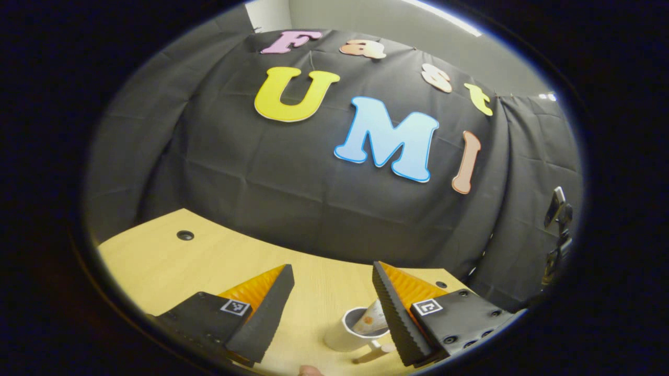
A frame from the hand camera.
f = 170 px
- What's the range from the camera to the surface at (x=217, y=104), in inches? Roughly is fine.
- 24 inches
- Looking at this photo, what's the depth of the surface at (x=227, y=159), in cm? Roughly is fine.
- 64 centimetres
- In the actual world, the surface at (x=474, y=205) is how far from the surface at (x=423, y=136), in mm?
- 552 millimetres
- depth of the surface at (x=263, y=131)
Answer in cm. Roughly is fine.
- 66 centimetres
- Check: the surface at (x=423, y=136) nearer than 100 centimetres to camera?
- yes
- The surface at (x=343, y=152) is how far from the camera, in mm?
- 681 millimetres
